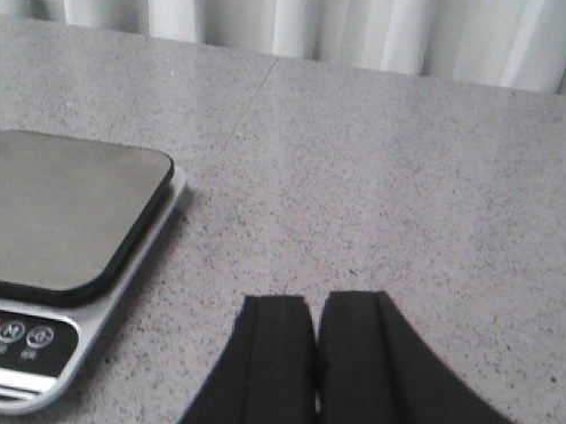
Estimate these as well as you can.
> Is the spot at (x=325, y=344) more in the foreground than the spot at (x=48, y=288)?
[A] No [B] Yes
[B]
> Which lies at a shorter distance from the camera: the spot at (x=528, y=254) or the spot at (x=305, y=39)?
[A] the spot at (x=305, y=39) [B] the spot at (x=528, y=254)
[B]
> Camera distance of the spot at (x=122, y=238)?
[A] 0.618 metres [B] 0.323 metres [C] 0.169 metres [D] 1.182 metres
[B]
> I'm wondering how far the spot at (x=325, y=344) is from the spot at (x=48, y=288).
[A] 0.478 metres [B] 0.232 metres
[B]
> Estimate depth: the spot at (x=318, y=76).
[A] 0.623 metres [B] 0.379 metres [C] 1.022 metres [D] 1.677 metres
[A]
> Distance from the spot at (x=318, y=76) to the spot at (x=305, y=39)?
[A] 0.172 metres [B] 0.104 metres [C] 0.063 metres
[C]
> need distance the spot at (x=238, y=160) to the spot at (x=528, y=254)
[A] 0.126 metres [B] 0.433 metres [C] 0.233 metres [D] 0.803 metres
[C]
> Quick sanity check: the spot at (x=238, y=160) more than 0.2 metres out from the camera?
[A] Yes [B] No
[A]
